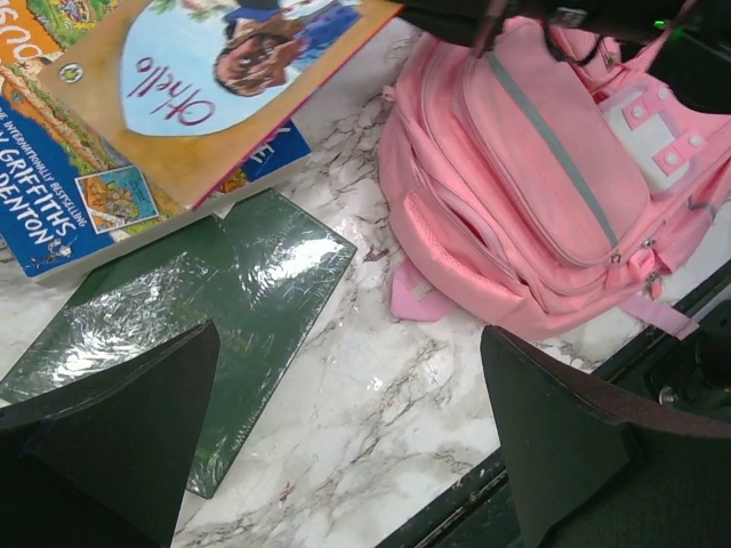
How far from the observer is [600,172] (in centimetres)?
40.7

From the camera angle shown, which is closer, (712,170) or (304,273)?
(304,273)

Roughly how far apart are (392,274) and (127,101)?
0.24m

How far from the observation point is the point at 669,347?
20.01 inches

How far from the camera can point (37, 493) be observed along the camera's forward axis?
0.224 feet

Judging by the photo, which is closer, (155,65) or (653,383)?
(155,65)

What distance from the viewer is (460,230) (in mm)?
358

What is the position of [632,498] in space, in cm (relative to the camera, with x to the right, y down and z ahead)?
(3.9, 3.3, 6.6)

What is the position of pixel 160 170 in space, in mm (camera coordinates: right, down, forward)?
(-112, -59, 239)

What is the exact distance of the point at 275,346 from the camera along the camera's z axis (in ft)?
1.11

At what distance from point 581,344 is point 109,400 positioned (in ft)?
1.55

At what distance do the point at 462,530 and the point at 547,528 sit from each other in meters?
0.33

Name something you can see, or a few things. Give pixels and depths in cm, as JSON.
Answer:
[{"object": "blue paperback", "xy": [104, 194], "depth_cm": 28.0}, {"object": "green book", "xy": [207, 291], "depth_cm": 32.4}, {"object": "orange book", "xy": [218, 80], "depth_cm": 25.6}]

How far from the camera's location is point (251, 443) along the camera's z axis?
332 millimetres

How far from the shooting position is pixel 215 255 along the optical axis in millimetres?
331

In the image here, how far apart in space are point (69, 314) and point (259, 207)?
0.15 metres

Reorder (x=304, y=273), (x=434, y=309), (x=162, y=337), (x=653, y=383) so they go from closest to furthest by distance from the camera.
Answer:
(x=162, y=337)
(x=304, y=273)
(x=434, y=309)
(x=653, y=383)

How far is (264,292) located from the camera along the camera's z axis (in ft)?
1.12
